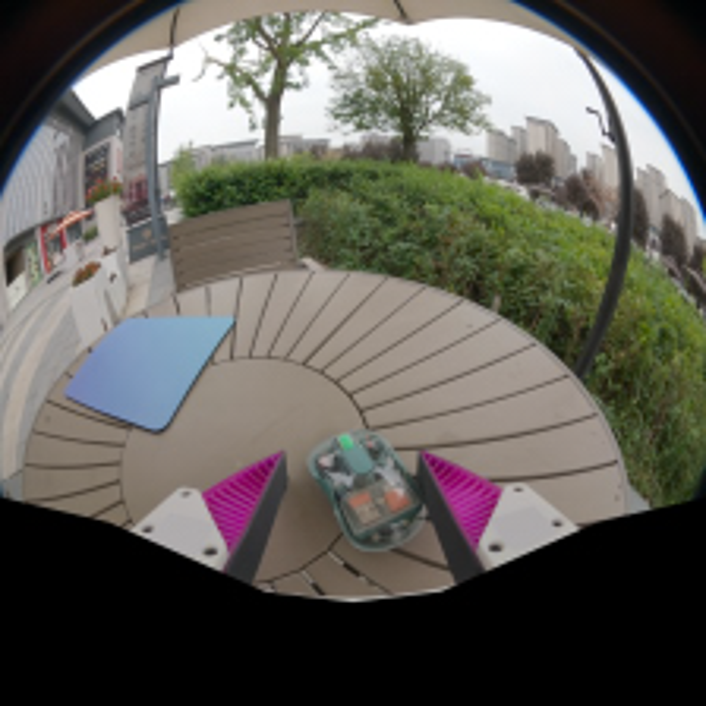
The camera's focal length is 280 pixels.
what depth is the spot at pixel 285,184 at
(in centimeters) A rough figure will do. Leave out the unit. 294
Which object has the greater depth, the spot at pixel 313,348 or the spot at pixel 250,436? spot at pixel 313,348
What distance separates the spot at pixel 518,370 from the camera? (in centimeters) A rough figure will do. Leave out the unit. 29
